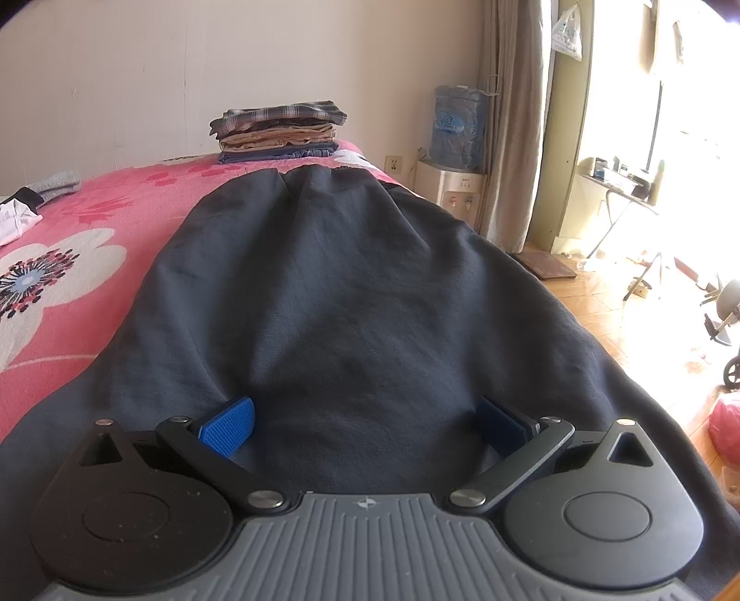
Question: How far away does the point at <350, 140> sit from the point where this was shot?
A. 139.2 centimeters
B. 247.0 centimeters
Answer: A

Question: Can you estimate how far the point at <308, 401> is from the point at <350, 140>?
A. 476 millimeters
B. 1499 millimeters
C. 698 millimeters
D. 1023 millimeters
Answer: B

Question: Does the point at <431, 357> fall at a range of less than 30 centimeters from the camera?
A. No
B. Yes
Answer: B

